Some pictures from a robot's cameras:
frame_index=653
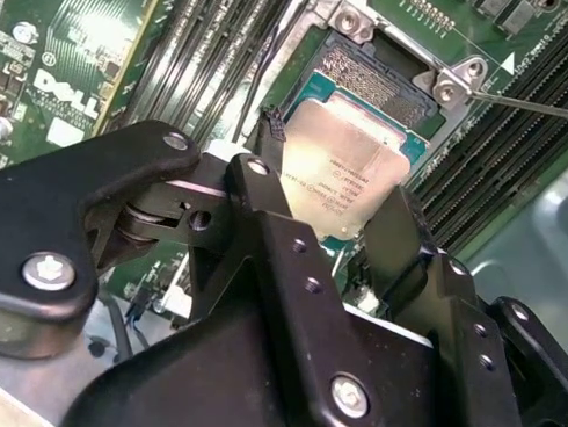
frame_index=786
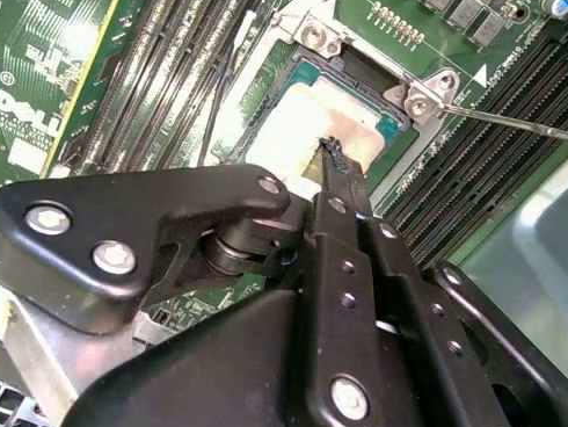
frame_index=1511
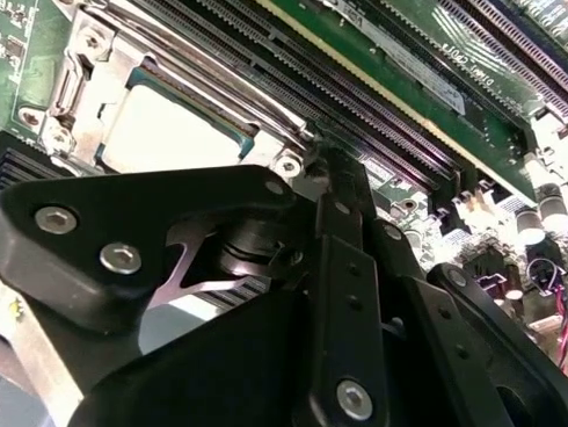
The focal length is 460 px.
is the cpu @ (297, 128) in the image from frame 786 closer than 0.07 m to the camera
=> No
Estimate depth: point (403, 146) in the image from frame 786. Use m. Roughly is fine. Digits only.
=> 0.18
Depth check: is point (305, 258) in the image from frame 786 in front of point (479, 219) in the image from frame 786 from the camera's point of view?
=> Yes
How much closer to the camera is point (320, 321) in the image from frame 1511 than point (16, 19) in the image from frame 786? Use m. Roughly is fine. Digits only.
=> 0.08
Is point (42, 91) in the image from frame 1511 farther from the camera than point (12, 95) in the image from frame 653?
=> No
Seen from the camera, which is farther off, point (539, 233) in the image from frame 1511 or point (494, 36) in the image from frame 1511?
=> point (539, 233) in the image from frame 1511
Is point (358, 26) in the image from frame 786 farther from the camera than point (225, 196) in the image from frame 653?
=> Yes
